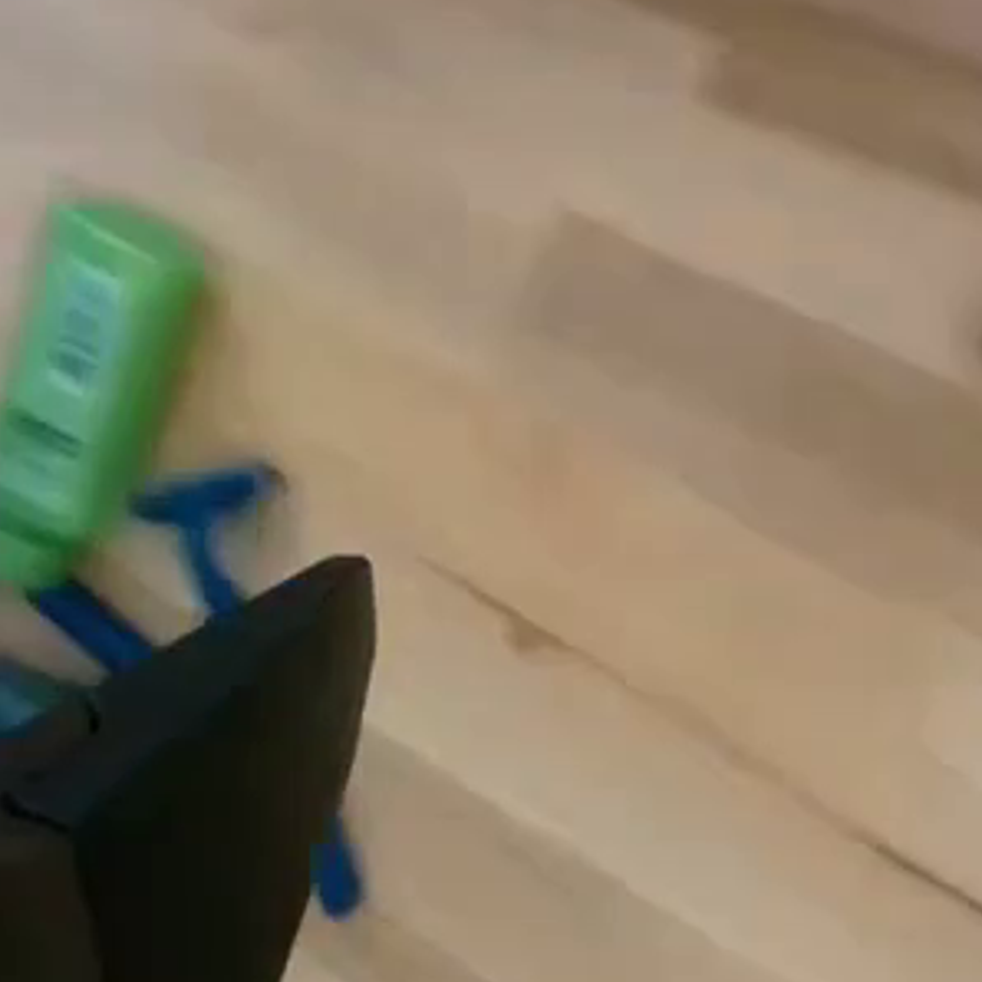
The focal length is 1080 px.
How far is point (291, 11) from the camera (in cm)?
24.6
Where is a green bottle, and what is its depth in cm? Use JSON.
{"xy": [116, 275], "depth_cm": 24.4}
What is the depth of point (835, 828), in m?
0.23
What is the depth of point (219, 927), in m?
0.07
